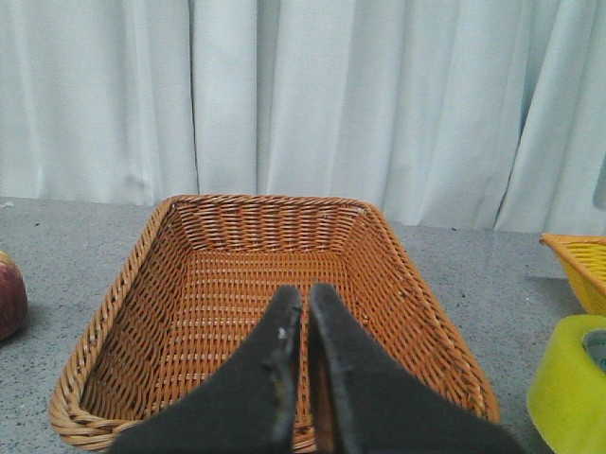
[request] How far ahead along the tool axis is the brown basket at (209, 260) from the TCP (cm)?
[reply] 35 centimeters
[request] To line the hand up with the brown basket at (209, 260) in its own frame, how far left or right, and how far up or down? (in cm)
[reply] left 9 centimeters, then down 15 centimeters
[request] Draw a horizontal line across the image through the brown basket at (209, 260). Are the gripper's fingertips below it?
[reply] yes
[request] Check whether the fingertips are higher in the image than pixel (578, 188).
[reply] no
